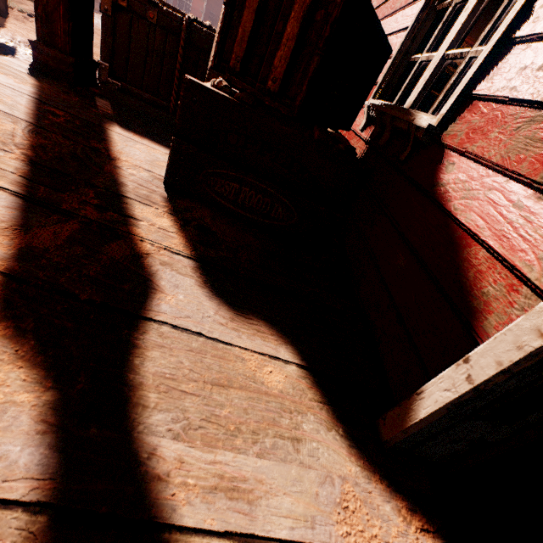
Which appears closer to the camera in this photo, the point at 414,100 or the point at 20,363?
the point at 20,363

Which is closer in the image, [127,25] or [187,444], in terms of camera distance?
[187,444]

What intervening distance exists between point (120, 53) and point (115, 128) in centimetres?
135

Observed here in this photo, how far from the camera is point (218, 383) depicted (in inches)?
33.2

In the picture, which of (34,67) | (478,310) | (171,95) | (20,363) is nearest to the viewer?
(20,363)

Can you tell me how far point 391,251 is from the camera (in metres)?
1.44

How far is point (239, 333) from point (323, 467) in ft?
1.60

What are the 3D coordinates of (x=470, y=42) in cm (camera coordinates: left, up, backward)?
(-336, 387, -459)

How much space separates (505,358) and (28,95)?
2.85 m

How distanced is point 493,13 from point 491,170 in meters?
5.82

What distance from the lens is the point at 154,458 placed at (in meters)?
0.64

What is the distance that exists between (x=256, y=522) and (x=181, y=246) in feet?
3.37

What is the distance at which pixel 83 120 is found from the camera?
1865mm

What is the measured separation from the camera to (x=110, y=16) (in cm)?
250

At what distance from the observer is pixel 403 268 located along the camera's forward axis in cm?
130

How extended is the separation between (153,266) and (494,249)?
1233 millimetres

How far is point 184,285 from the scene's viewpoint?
110 cm

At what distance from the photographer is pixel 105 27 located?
2.55 metres

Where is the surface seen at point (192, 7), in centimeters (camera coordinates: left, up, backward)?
(773, 2575, -2645)

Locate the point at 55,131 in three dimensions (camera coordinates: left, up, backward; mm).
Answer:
(1290, 834, -1622)

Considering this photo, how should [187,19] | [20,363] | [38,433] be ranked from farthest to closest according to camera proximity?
[187,19]
[20,363]
[38,433]

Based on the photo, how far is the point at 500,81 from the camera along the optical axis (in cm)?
113

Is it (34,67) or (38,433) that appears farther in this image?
(34,67)
